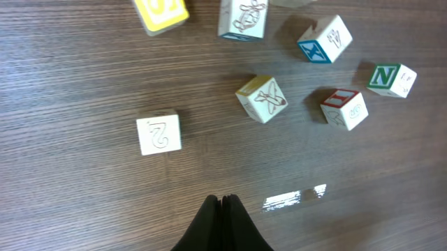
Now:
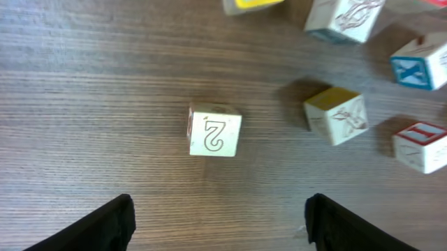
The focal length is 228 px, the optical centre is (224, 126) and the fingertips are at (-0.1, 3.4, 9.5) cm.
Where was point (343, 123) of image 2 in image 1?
[266, 103]
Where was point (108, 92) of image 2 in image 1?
[64, 118]
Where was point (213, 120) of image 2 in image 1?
[154, 122]
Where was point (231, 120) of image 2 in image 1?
[170, 120]
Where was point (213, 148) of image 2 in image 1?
[161, 146]
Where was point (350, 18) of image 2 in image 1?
[244, 21]
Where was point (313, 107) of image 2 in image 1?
[240, 96]
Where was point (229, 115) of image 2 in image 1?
[167, 115]
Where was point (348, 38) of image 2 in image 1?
[250, 36]
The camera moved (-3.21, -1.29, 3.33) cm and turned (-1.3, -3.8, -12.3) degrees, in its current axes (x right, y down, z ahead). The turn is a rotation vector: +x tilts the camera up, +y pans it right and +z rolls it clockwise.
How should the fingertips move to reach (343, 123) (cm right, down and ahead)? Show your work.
Same point in image 1: (266, 103)
Lens distortion: small
Corrected for the turn = (266, 103) rotated by (1.3, 3.8, 12.3) degrees = (286, 109)
Shift in x = 286 − 343 = -57 px
Pixels from centre = 286 − 224 = 62 px
Depth = (focal length × move right − pixels from centre × move ahead) / shift = (228 × (-3.21) − 62 × 3.33) / (-57) = (-731.88 − 206.46) / (-57) = -938.34 / (-57) = 16.5 cm
Right of the camera = (x − centre x) × depth / focal length = (343 − 224) × 16.5 / 228 = 8.6 cm
Down from the camera = (y − centre y) × depth / focal length = (123 − 126) × 16.5 / 228 = -0.2 cm
From the fingertips = (right, down, depth) − fingertips = (8.6, -0.2, 16.5) − (-0.1, 3.4, 9.5) = (8.7, -3.6, 7.0) cm
Between the fingers? no
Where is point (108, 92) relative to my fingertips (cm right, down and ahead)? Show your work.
Same point in image 1: (64, 118)
Lens distortion: small, but there's too little parallax to triangulate reliably
Depth by eye ≈ 15.2 cm
Right of the camera = (x − centre x) × depth / focal length = (108 − 224) × 15.2 / 228 = -7.7 cm
Down from the camera = (y − centre y) × depth / focal length = (92 − 126) × 15.2 / 228 = -2.3 cm
From the fingertips = (right, down, depth) − fingertips = (-7.7, -2.3, 15.2) − (-0.1, 3.4, 9.5) = (-7.6, -5.7, 5.7) cm
Between the fingers? no
